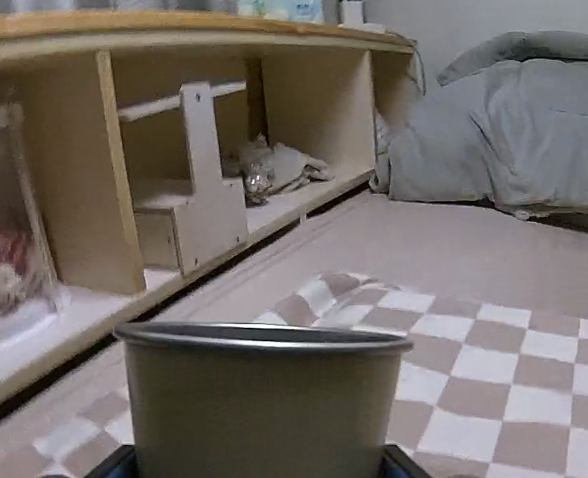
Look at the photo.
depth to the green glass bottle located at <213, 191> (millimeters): Not in the image
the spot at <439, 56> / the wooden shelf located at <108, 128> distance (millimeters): 1044
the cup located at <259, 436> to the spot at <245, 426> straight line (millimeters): 3
